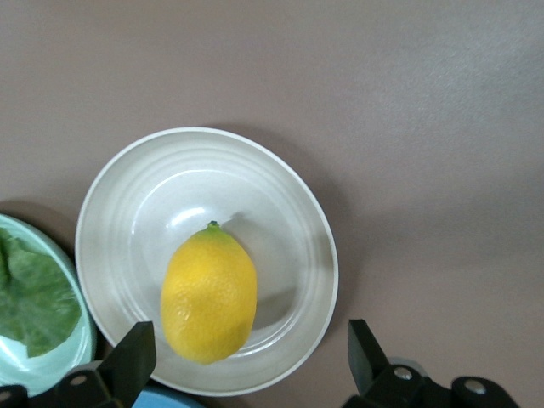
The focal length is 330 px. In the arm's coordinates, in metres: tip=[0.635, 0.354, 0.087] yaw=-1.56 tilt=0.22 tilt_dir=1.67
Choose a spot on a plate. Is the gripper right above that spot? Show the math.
Plate: pixel (180, 178)
Where the gripper would land: (281, 273)
Error right in the image ≈ -0.075 m
Error up in the image ≈ 0.069 m
Image right, in the arm's axes = (cos(yaw), sin(yaw)) = (cos(-1.56), sin(-1.56)) = (0.011, -1.000)
Image up, in the arm's axes = (-sin(yaw), cos(yaw)) = (1.000, 0.011)
Move = error right · image right + error up · image up = -0.075 · (0.011, -1.000) + 0.069 · (1.000, 0.011) = (0.068, 0.076) m
Target = tip + move = (0.635, 0.354) + (0.068, 0.076) = (0.703, 0.430) m
Length of the move = √(0.068² + 0.076²) = 0.102 m
Lined up (within 0.02 m)? 0.102 ≥ 0.02, so no
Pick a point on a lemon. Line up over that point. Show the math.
Lemon: pixel (208, 297)
Where the gripper would land: (281, 273)
Error right in the image ≈ -0.034 m
Error up in the image ≈ 0.001 m
Image right, in the arm's axes = (cos(yaw), sin(yaw)) = (cos(-1.56), sin(-1.56)) = (0.011, -1.000)
Image up, in the arm's axes = (-sin(yaw), cos(yaw)) = (1.000, 0.011)
Move = error right · image right + error up · image up = -0.034 · (0.011, -1.000) + 0.001 · (1.000, 0.011) = (0.001, 0.034) m
Target = tip + move = (0.635, 0.354) + (0.001, 0.034) = (0.636, 0.388) m
Length of the move = √(0.001² + 0.034²) = 0.034 m
Lined up before the move (within 0.02 m)? 0.034 ≥ 0.02, so no
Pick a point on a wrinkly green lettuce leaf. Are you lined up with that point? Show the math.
Wrinkly green lettuce leaf: pixel (40, 310)
Where the gripper would land: (281, 273)
Error right in the image ≈ -0.207 m
Error up in the image ≈ -0.044 m
Image right, in the arm's axes = (cos(yaw), sin(yaw)) = (cos(-1.56), sin(-1.56)) = (0.011, -1.000)
Image up, in the arm's axes = (-sin(yaw), cos(yaw)) = (1.000, 0.011)
Move = error right · image right + error up · image up = -0.207 · (0.011, -1.000) + (-0.044) · (1.000, 0.011) = (-0.046, 0.207) m
Target = tip + move = (0.635, 0.354) + (-0.046, 0.207) = (0.589, 0.561) m
Length of the move = √((-0.046)² + 0.207²) = 0.212 m
Lined up (within 0.02 m)? 0.212 ≥ 0.02, so no
